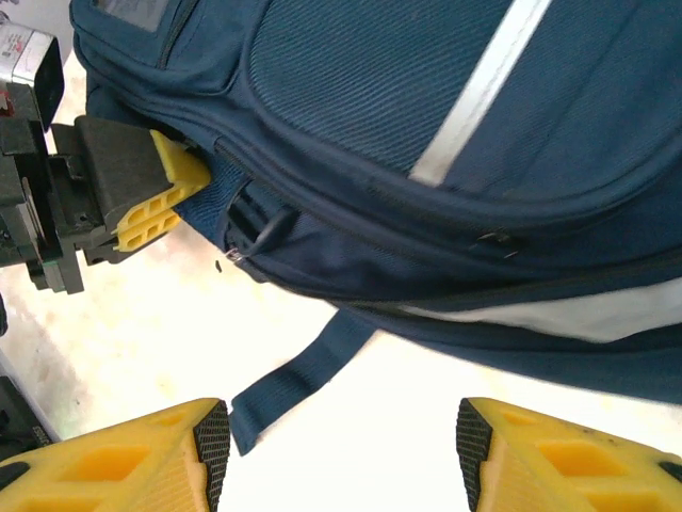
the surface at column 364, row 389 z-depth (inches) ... 9.2
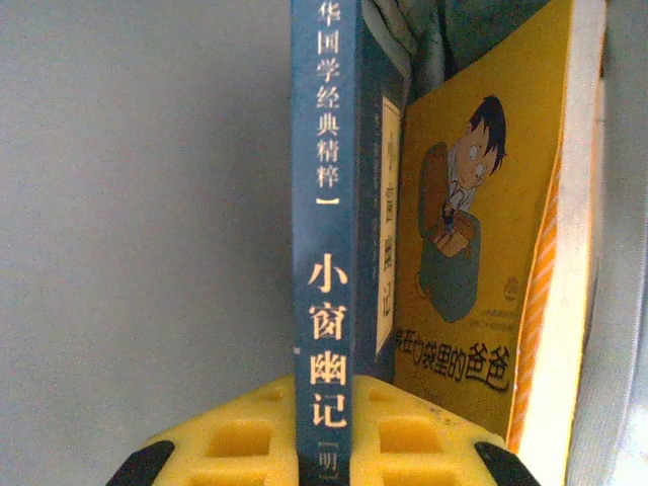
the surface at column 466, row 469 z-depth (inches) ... 2.3
